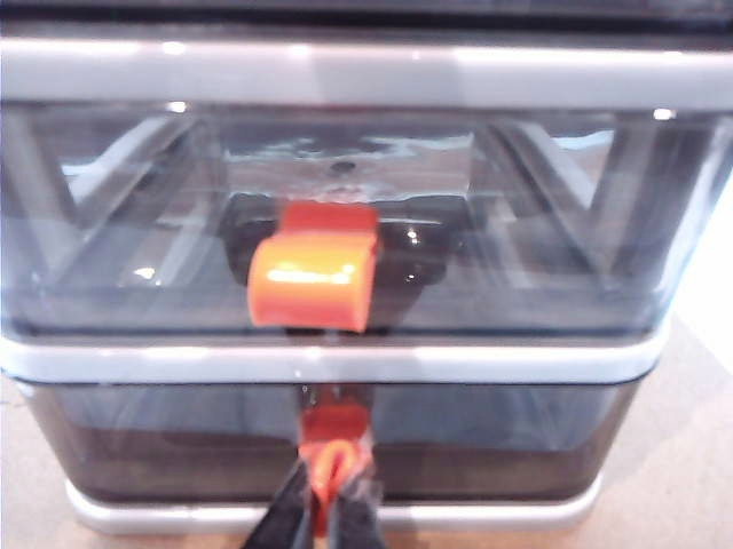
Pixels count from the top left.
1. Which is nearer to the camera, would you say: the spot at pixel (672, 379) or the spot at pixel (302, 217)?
the spot at pixel (302, 217)
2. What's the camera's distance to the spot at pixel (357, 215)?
around 8.5 centimetres
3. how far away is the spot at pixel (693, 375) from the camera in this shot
around 17.4 centimetres
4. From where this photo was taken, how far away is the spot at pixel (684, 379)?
around 17.3 centimetres
